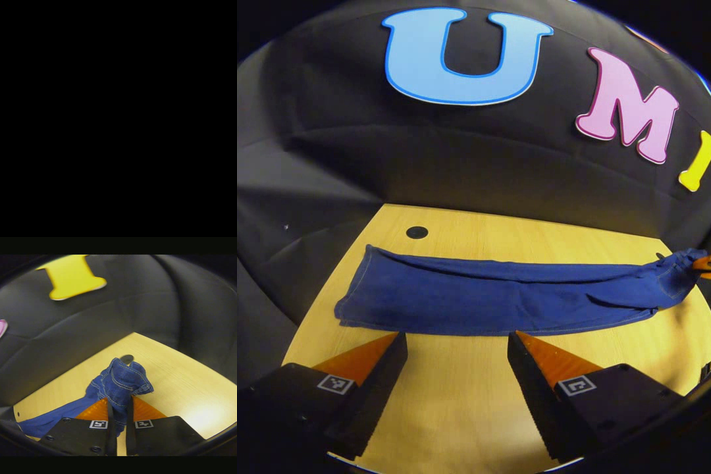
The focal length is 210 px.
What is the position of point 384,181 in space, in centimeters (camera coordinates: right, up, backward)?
(-22.9, 16.5, -50.3)

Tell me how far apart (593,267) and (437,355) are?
1.355 feet

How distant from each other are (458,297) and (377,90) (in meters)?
0.48

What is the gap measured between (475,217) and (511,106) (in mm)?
349

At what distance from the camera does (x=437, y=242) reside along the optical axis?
486 mm

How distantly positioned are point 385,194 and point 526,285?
0.45 meters

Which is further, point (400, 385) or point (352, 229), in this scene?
point (352, 229)

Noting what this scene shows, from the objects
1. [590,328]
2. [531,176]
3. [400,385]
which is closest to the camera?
[400,385]

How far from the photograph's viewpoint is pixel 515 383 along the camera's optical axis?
228 mm

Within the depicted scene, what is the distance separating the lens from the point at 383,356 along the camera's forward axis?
10.0cm

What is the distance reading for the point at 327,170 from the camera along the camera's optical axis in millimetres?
441

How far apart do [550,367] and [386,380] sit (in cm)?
9.3

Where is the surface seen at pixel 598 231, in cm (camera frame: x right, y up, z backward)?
(41.7, 2.3, -62.6)

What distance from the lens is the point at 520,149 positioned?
424 mm

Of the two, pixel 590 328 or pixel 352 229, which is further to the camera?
pixel 352 229

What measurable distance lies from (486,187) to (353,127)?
365mm

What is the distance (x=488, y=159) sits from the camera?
0.45 m

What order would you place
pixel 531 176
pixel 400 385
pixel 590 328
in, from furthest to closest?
pixel 531 176 → pixel 590 328 → pixel 400 385

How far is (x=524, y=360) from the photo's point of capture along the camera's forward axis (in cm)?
10.6

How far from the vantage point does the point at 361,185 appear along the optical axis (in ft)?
1.66

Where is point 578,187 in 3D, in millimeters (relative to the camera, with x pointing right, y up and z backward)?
(279, 148, -504)

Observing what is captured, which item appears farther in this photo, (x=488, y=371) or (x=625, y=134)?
(x=625, y=134)

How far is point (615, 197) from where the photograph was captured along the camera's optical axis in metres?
0.52
